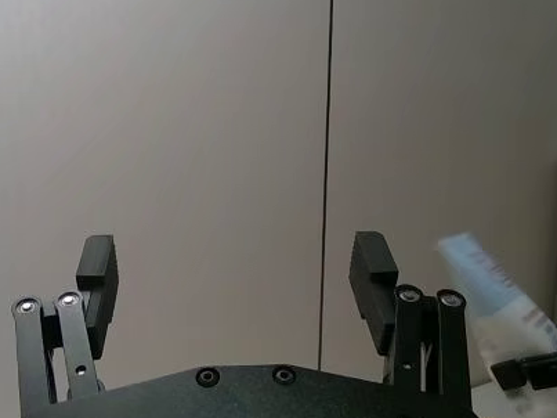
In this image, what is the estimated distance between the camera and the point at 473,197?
789 mm

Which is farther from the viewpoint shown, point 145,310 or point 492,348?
point 145,310

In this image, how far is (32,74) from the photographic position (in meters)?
0.451

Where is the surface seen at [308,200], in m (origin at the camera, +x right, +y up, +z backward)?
(0.034, 0.011, -0.644)

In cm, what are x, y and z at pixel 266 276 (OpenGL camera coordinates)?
(-1.5, -7.7, -63.3)

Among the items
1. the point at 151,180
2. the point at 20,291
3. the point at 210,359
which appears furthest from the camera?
the point at 210,359

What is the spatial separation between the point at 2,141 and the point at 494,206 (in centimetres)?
66.3

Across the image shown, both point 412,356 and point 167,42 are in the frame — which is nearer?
point 412,356

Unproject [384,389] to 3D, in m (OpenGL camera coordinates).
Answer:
(0.022, -0.037, -0.116)

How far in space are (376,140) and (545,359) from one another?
13.24 inches

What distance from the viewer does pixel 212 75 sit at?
0.543m

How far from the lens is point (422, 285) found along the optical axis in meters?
0.776

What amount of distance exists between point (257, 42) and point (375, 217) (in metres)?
0.273

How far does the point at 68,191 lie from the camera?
487mm

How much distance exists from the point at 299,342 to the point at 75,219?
32.7cm

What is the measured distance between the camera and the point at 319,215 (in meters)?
0.658

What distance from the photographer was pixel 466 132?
75.3 centimetres

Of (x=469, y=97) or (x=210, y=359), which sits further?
(x=469, y=97)

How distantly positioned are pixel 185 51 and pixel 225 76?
51 millimetres

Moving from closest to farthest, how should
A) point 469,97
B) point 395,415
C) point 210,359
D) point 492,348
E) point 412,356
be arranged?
1. point 395,415
2. point 412,356
3. point 492,348
4. point 210,359
5. point 469,97

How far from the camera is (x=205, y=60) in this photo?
1.757 feet

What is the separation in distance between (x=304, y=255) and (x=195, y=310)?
0.489ft

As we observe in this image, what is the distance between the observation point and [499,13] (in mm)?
735
